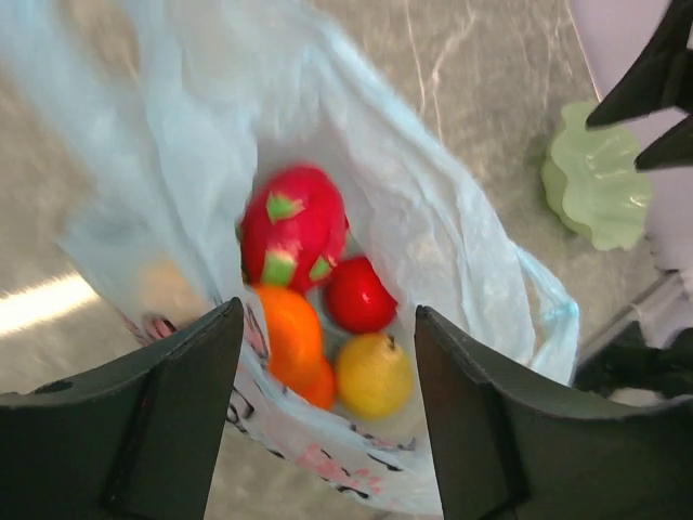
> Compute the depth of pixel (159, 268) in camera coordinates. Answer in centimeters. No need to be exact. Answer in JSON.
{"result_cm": 36}
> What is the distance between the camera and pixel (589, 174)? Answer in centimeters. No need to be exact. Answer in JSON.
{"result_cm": 68}
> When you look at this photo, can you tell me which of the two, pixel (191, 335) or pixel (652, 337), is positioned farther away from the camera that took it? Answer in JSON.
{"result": "pixel (652, 337)"}
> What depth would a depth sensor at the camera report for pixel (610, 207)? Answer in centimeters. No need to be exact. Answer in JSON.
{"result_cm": 66}
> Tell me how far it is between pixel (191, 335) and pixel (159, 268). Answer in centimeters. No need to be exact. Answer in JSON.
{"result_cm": 28}
